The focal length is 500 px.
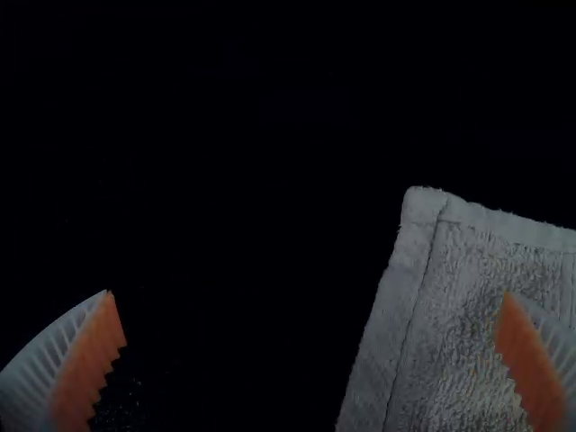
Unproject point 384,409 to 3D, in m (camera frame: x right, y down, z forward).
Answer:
(0.020, 0.052, 0.131)

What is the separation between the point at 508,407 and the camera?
0.422 ft

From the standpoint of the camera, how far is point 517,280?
5.72 inches

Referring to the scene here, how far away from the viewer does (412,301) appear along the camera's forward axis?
142 mm

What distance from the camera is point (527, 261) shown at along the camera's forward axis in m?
0.148

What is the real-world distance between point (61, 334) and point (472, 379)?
0.365 feet

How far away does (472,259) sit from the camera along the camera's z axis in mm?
147

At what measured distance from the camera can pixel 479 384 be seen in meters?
0.131

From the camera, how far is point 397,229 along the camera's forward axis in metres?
0.153

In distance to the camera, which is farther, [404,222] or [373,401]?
[404,222]

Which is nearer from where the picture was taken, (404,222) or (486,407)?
(486,407)

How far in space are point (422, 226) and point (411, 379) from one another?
0.047 metres

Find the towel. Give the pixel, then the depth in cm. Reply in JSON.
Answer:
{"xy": [459, 315], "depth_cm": 13.9}

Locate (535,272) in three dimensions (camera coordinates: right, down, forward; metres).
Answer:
(0.072, 0.015, 0.146)

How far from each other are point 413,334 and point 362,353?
1.6 cm

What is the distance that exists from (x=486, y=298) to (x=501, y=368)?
0.023 metres

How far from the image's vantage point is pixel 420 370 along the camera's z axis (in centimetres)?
13.4
